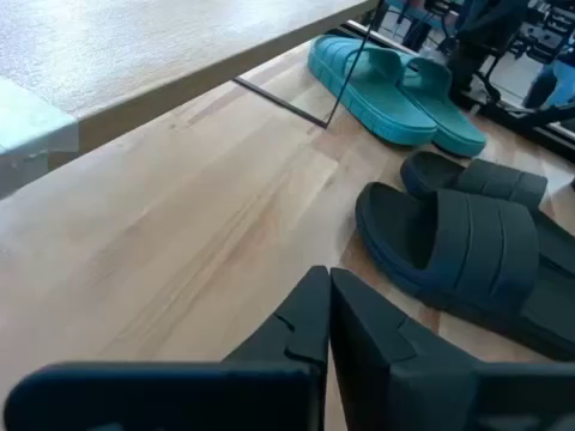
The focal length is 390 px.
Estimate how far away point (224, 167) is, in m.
0.32
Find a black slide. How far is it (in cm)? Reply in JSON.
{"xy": [455, 244], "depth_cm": 27.8}
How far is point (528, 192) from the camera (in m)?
0.36
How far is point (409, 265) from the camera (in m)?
0.28
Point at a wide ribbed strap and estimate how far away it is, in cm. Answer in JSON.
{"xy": [486, 178], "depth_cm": 37.9}
